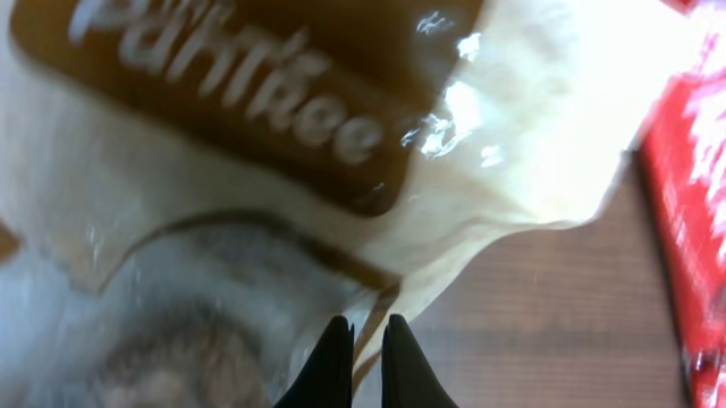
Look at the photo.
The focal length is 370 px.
Question: If a tool must reach the red packet near (x=684, y=146) from the side facing the beige plastic snack pouch near (x=406, y=129), is that right or left, from the camera's view?
Answer: left

Question: Imagine showing someone this image flipped left-to-right; which object would they see farther left, the beige plastic snack pouch near (x=406, y=129) or the red packet near (x=684, y=146)?
Answer: the red packet

